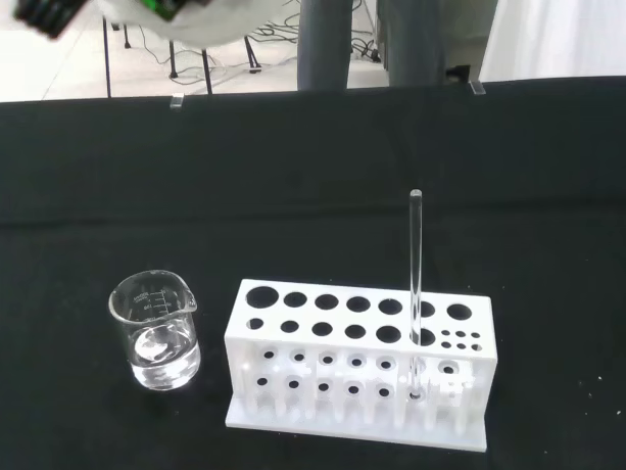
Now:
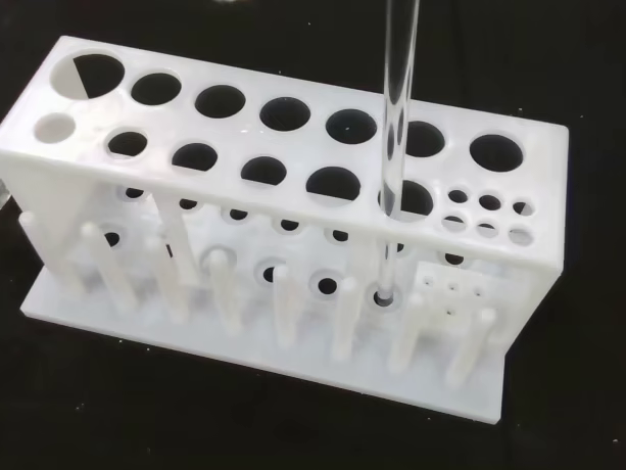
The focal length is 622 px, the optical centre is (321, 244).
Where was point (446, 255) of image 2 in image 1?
[444, 369]
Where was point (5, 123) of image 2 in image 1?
[229, 323]
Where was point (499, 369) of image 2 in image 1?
[482, 423]
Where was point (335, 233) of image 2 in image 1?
[382, 364]
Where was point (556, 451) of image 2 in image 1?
[517, 461]
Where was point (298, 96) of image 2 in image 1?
[362, 295]
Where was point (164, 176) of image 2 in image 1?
[311, 339]
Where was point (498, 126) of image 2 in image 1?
[458, 299]
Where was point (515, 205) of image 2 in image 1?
[471, 334]
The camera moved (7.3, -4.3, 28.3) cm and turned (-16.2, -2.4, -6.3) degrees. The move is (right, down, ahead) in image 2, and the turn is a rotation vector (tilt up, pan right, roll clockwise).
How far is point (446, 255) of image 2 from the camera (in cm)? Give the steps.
Same point in image 1: (444, 369)
Lens distortion: small
Without the rotation = (444, 369) rotated by (16.2, 2.4, 6.3) degrees = (464, 206)
Disparity in y = 206 - 255 = -49 px
Pixels from centre = 206 - 244 = -38 px
Depth = (focal length * move down - pixels from centre * move ahead) / disparity = (622 * (-4.3) - (-38) * 28.3) / (-49) = (-2674.6 - (-1075.4)) / (-49) = -1599.2 / (-49) = 32.6 cm
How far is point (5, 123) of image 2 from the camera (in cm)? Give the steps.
Same point in image 1: (229, 323)
Lens distortion: small
Without the rotation = (229, 323) rotated by (16.2, 2.4, 6.3) degrees = (257, 137)
Disparity in x = 257 - 5 = 252 px
Pixels from centre = 257 - 321 = -64 px
Depth = (focal length * move right - pixels from centre * move ahead) / disparity = (622 * 7.3 - (-64) * 28.3) / 252 = (4540.6 - (-1811.2)) / 252 = 6351.8 / 252 = 25.2 cm
